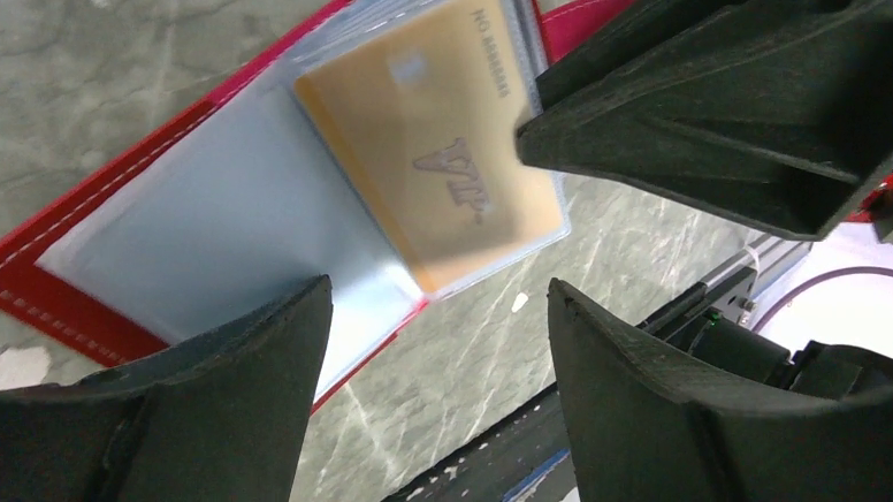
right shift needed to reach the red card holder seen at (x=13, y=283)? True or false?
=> false
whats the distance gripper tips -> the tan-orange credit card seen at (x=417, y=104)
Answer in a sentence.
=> Measured at the fingertips, my distance to the tan-orange credit card seen at (x=417, y=104) is 5.4 cm.
